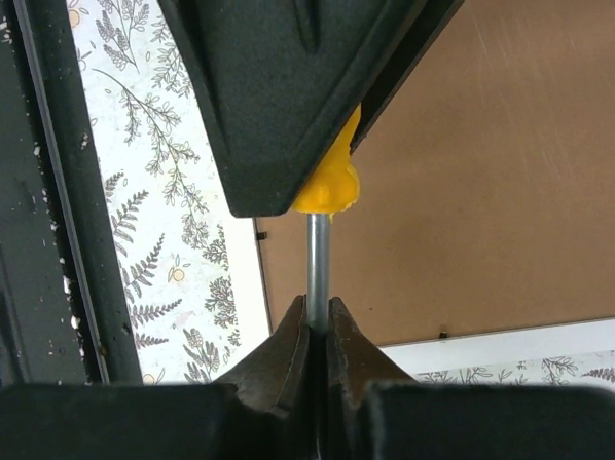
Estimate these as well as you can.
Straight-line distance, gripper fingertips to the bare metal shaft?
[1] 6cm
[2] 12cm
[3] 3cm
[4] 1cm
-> 1
